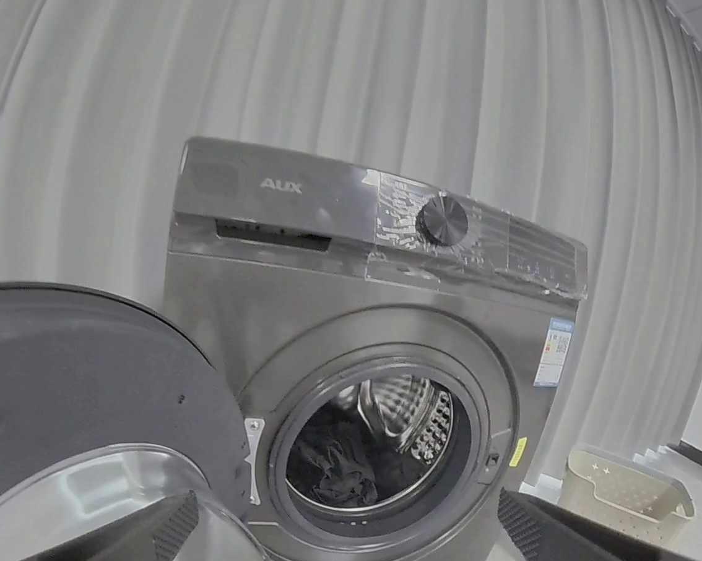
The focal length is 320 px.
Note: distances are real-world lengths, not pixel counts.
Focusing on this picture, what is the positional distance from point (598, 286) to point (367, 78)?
3.379 ft

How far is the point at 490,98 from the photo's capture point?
0.839 metres

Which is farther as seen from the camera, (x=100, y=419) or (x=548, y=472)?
(x=548, y=472)

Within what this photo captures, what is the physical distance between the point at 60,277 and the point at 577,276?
3.335 feet

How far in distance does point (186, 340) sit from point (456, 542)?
1.902 ft

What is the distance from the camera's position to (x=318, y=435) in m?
0.582

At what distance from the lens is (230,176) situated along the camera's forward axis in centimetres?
31.7

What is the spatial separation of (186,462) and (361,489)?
0.434 meters

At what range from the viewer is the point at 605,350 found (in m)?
1.060

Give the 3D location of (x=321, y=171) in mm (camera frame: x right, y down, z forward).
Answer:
(-31, -119, 346)

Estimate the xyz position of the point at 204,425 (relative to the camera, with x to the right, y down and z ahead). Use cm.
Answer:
(-11.7, 11.3, 22.3)

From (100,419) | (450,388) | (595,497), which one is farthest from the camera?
(595,497)

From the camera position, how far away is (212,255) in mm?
319

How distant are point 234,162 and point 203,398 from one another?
0.235 meters

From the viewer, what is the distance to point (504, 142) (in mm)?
892

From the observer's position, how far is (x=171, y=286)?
0.310 m

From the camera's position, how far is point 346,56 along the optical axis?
2.516 ft

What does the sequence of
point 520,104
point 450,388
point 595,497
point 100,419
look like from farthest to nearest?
point 520,104, point 595,497, point 450,388, point 100,419

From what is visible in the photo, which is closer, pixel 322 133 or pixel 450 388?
pixel 450 388

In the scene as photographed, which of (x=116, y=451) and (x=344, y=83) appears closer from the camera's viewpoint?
(x=116, y=451)

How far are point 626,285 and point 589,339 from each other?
0.298 metres

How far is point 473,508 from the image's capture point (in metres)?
0.451

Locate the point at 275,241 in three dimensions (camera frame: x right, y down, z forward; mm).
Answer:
(-78, -42, 334)
